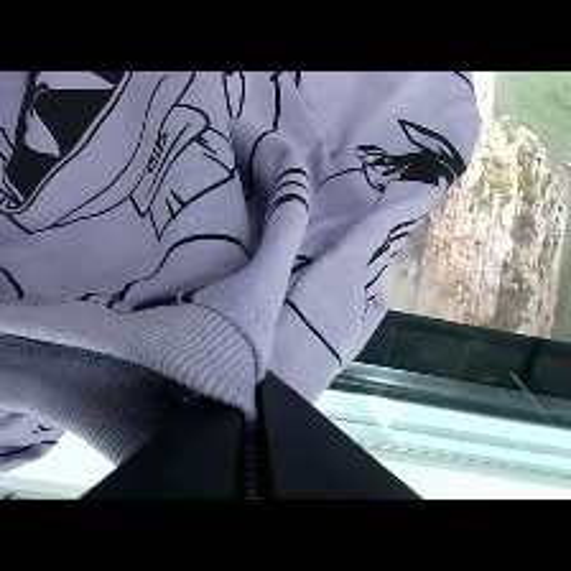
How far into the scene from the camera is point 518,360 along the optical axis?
373 mm

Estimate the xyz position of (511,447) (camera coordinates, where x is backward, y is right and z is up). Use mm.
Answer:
(-398, 179, -89)

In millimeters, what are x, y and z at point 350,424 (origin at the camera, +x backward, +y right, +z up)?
(-393, 69, -72)

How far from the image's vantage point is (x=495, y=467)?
40.5cm

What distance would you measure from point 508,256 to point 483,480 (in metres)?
0.16

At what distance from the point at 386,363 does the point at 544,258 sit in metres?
0.11

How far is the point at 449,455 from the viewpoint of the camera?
1.319ft

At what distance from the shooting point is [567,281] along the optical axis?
35.0 cm

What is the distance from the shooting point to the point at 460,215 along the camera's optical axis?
1.111 feet

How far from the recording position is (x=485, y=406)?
387mm

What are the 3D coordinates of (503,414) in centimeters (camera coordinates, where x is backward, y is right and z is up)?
(-38.9, 17.0, -6.5)

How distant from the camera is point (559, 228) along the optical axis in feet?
1.11

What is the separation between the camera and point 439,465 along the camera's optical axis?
405 millimetres

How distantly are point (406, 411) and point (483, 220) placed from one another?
0.13 m

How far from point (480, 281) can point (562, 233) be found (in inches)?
2.02

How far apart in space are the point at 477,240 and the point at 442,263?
0.02m

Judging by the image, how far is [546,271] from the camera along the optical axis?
349mm

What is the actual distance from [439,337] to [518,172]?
0.351 feet
